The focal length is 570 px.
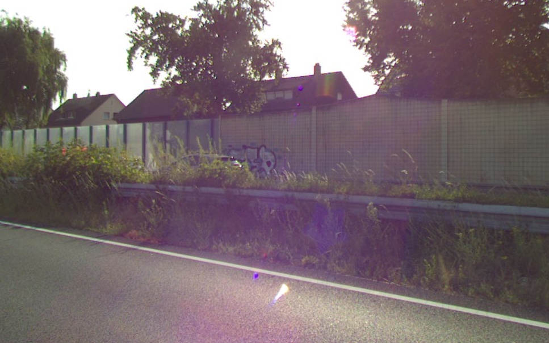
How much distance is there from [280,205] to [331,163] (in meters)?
14.7

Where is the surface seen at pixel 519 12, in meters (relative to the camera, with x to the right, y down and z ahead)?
(9.27, -5.85, 20.99)

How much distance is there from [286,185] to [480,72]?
17.9m

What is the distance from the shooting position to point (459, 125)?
20.1 metres

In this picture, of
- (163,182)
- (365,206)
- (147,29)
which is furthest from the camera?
(147,29)

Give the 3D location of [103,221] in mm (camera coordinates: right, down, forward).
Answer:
(-3484, 977, 11702)

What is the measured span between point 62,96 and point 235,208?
173 feet

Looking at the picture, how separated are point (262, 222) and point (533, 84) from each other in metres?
19.2

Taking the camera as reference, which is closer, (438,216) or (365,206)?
(438,216)

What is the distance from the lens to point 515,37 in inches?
1027

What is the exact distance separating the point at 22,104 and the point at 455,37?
44872mm

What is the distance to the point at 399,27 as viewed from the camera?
74.7ft

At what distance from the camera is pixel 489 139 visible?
19493 millimetres

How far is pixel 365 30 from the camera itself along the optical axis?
25.3 meters

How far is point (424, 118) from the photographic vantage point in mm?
21066

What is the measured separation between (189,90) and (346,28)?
13.6m

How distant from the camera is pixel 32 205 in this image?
45.6 ft

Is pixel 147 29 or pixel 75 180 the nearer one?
pixel 75 180

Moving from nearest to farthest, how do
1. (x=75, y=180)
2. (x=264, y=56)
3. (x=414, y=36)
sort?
1. (x=75, y=180)
2. (x=414, y=36)
3. (x=264, y=56)

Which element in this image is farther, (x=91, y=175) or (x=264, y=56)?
(x=264, y=56)

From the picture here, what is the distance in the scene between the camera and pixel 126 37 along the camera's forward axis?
34.9 metres

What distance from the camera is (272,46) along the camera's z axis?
39014 millimetres

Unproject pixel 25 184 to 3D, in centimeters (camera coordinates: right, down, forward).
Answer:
(-684, 35, 1571)
